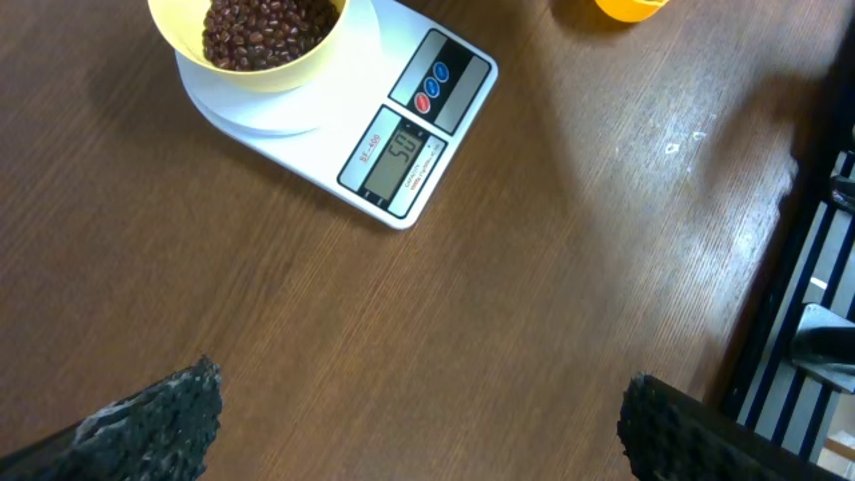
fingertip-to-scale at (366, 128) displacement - 4.4 cm left; 0.8 cm up; 24.4 cm forward
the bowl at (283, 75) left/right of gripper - Left
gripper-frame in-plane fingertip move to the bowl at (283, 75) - 8.7 cm left; 4.7 cm up
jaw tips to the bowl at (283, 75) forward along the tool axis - 20.8 cm
